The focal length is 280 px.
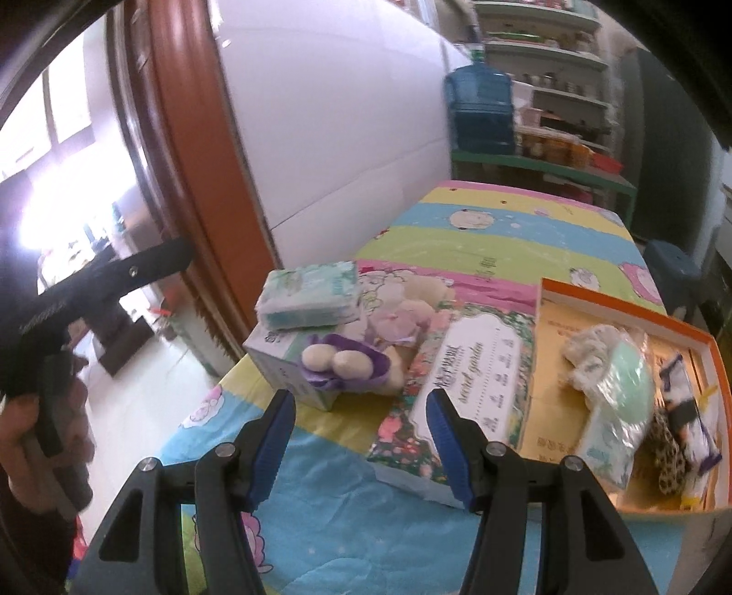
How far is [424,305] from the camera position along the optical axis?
0.867 ft

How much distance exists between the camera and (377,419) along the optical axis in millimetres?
221

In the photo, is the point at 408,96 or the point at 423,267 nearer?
the point at 423,267

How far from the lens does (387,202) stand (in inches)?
24.83

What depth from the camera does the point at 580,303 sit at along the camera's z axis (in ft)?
0.816

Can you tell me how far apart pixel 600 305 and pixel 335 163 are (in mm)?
458

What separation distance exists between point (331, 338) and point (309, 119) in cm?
38.0

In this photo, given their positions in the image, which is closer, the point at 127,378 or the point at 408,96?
the point at 408,96

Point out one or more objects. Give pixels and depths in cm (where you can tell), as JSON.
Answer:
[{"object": "green tissue box", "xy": [284, 361], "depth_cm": 19.8}, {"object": "packet", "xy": [690, 412]}, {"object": "bagged green sponge", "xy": [627, 389]}, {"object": "soft tissue pack", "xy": [311, 295], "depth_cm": 20.0}, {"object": "plush toy", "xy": [361, 347], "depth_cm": 16.8}, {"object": "floral tissue box", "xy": [457, 371], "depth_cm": 17.1}]

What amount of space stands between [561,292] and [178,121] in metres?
0.470

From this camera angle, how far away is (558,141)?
0.725m

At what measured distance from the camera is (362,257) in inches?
16.54

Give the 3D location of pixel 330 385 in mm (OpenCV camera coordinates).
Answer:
(-20, 40, 168)

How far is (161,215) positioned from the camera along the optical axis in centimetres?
33.5

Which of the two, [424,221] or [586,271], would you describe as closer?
[586,271]

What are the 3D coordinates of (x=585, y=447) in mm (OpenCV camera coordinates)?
(156, 90, 135)

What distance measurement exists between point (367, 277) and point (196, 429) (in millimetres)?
279

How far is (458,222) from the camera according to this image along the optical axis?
46.7 centimetres
